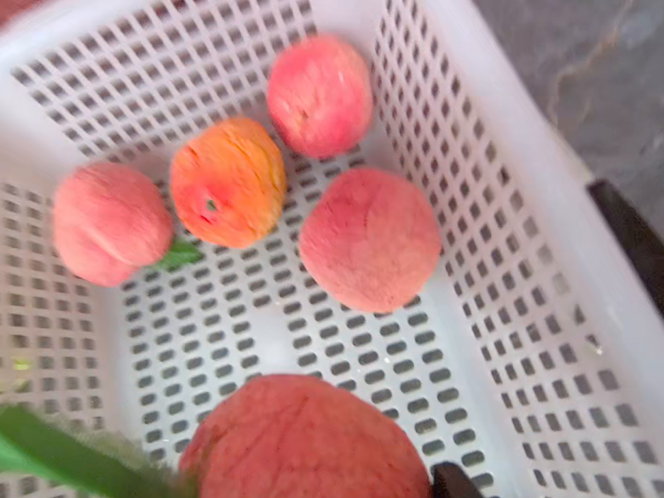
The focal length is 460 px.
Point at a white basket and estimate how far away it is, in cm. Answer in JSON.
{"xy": [529, 373], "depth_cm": 19.4}
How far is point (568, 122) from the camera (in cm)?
27.1
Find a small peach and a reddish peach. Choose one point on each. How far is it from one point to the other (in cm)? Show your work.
Small peach: pixel (228, 171), depth ≈ 23.2 cm
Reddish peach: pixel (319, 91), depth ≈ 24.3 cm
Offset across the image ≈ 6.2 cm
Depth offset = 24.3 − 23.2 = 1.1 cm
Distance = √(offset across the image² + depth offset²) = √(6.2² + 1.1²) = 6.3 cm
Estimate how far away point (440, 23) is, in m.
0.191
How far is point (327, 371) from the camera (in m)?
0.251
